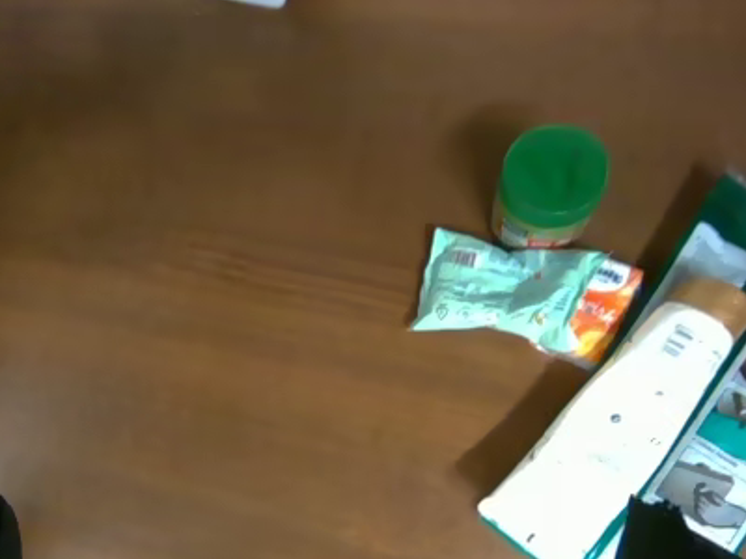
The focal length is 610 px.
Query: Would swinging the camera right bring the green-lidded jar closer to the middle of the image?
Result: Yes
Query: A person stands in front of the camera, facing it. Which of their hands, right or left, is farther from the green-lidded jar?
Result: Right
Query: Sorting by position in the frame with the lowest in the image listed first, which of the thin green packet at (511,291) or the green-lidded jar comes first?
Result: The thin green packet
